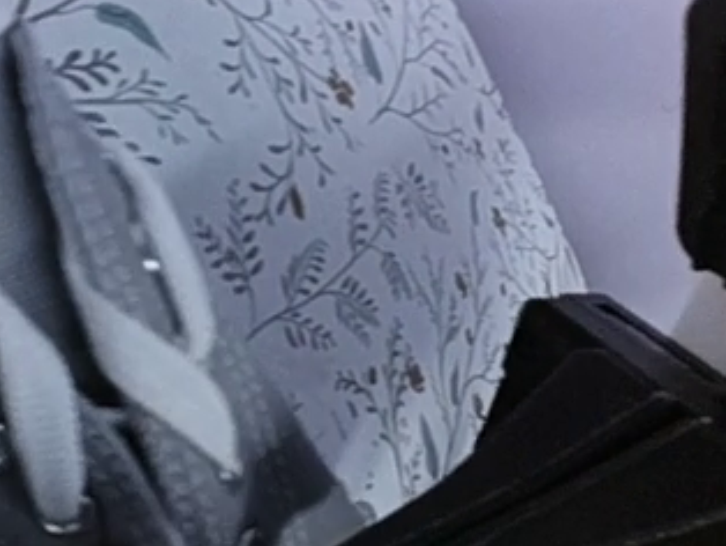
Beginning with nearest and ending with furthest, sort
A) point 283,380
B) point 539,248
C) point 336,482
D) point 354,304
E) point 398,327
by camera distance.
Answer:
point 336,482, point 283,380, point 354,304, point 398,327, point 539,248

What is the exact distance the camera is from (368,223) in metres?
0.29

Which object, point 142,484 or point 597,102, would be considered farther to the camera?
point 597,102

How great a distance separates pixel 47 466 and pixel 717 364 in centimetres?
12.8

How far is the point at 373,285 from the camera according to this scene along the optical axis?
276 mm

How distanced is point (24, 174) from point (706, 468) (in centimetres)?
11.0

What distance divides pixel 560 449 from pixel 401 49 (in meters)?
0.30

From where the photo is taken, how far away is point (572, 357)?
0.14m

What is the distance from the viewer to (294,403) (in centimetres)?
21.0

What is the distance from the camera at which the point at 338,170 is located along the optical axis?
28.0 centimetres

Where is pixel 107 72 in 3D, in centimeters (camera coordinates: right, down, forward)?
(-6.3, -5.0, 18.5)

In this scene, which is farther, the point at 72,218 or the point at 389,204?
the point at 389,204

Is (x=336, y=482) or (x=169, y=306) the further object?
(x=336, y=482)

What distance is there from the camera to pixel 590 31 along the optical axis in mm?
549

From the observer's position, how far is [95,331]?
91mm

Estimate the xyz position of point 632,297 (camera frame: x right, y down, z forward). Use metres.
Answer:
(0.223, 0.021, 0.630)

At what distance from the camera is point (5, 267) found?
0.09 metres

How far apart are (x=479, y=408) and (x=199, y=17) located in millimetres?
195

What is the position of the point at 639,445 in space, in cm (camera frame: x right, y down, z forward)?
(4.6, 2.8, 12.3)

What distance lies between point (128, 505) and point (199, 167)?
5.02 inches

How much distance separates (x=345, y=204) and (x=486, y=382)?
0.384ft

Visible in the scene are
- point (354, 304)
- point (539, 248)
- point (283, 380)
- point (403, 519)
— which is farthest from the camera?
point (539, 248)

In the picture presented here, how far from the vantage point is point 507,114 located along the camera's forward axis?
0.59 metres
